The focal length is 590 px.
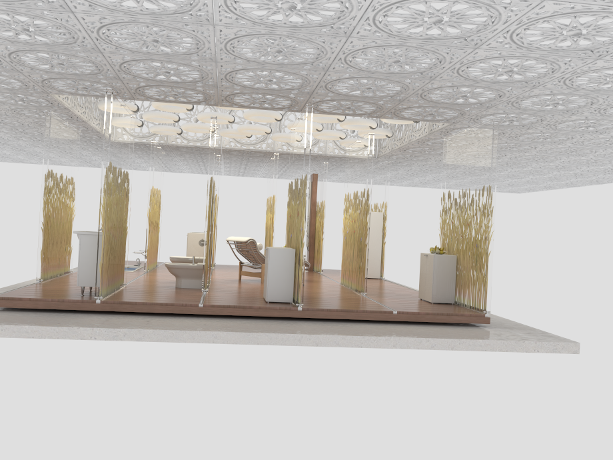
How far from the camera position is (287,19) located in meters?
5.07

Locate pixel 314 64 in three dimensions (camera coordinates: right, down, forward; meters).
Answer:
(0.09, -1.80, 6.40)

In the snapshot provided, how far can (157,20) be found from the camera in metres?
5.23

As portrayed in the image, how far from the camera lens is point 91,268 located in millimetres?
7542

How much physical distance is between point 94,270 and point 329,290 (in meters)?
4.00

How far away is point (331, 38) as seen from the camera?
5.52 metres

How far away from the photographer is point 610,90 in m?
6.93

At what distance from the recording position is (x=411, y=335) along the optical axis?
688 centimetres

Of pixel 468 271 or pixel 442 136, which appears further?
pixel 442 136

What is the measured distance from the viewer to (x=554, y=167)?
14.1 m

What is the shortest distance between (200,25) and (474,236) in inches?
192

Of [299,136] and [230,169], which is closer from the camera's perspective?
[299,136]

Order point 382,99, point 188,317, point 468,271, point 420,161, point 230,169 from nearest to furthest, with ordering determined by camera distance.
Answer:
point 188,317 < point 382,99 < point 468,271 < point 420,161 < point 230,169

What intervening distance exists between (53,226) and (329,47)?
577 centimetres

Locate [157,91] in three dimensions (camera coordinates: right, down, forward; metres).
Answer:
(-2.04, -1.90, 8.04)

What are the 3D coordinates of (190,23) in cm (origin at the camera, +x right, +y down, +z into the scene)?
(-105, -186, 527)

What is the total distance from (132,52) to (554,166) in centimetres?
1093

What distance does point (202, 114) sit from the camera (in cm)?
1102

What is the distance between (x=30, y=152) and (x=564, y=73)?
47.9 feet

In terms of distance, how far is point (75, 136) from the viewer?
407 inches

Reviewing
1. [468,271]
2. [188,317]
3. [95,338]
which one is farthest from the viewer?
[468,271]

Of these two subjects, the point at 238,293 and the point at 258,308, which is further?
the point at 238,293

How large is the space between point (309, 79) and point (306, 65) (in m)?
0.62
